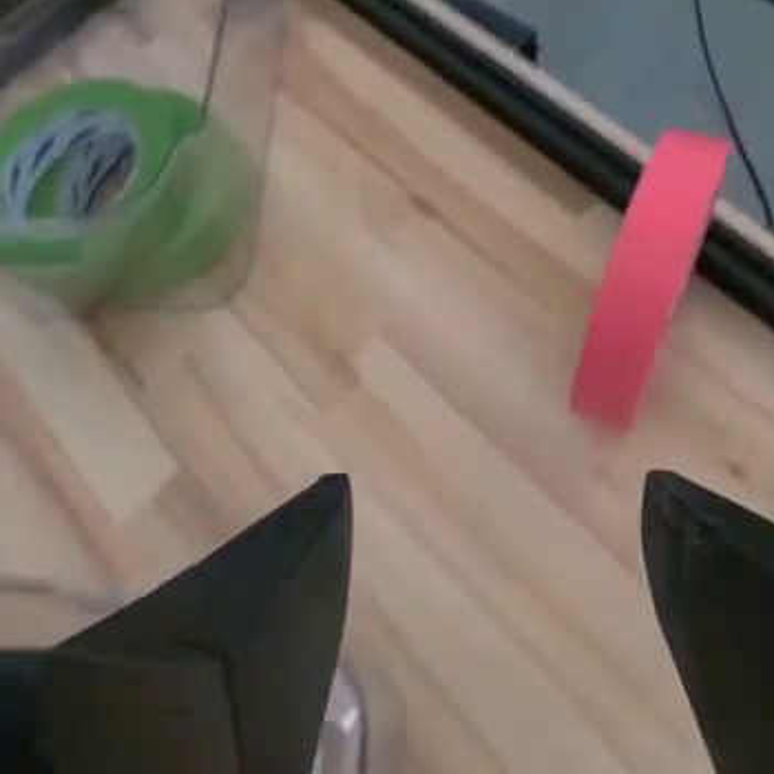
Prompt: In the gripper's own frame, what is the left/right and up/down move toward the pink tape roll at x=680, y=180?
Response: 2.8 inches to the right, 1.4 inches up

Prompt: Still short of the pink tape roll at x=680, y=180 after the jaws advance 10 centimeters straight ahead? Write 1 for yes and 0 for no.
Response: 1

